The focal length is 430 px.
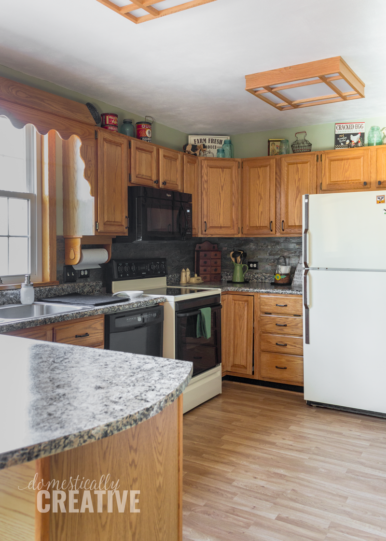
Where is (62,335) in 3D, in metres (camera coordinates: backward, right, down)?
(-2.41, -0.73, 0.36)

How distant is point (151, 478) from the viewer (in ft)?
3.67

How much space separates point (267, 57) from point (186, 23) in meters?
0.66

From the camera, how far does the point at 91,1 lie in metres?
2.03

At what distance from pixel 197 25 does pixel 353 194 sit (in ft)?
5.65

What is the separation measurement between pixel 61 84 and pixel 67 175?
0.63 meters

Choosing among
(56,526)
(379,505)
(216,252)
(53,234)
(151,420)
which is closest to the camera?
(56,526)

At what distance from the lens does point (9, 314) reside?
2.59m

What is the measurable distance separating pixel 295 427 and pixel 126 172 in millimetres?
2233

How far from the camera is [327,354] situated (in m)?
3.40

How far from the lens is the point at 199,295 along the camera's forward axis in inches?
138

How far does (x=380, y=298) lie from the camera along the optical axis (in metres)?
3.18

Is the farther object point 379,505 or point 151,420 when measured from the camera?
point 379,505

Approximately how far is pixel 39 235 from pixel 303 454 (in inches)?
89.1

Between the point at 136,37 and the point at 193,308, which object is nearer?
the point at 136,37

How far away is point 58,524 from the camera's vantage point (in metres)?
0.87

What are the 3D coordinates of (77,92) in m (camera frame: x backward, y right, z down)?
(-3.21, -0.86, -1.32)

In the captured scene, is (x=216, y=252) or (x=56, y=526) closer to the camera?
(x=56, y=526)

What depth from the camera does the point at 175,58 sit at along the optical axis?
8.76ft

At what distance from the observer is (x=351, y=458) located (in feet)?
8.52

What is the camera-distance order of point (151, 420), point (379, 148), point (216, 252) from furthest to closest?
point (216, 252)
point (379, 148)
point (151, 420)

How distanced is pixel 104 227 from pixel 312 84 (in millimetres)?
1723

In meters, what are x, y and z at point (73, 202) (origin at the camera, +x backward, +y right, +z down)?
(-3.14, -0.87, -0.49)
